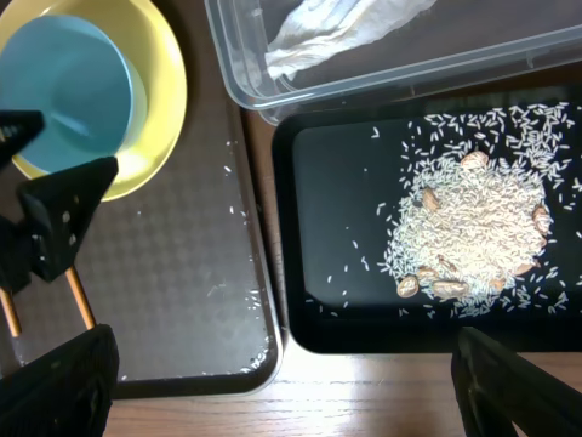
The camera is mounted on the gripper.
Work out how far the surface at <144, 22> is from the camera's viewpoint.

31.0 centimeters.

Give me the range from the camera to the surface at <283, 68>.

28.8 centimeters.

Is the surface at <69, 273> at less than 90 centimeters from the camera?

Yep.

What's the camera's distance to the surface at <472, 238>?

31.3 centimeters.

